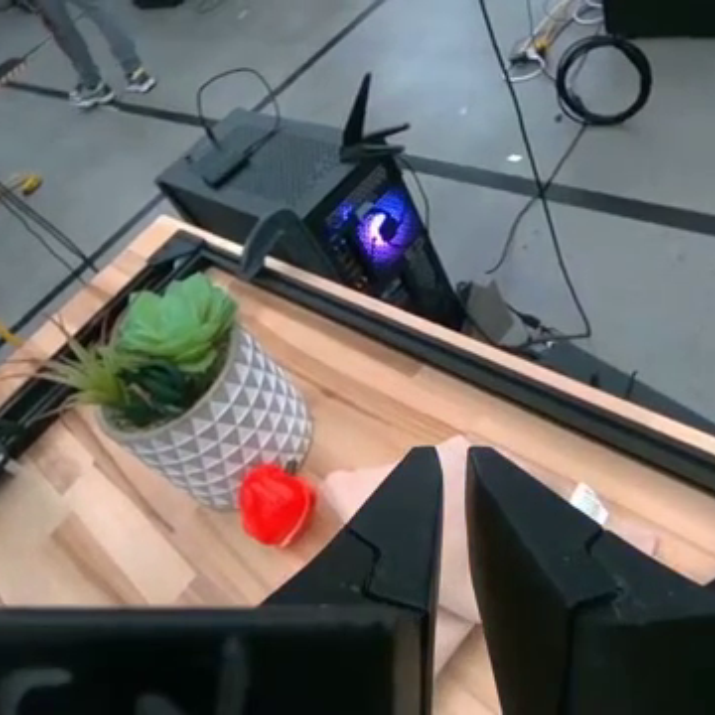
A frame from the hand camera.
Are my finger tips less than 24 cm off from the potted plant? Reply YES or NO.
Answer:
NO
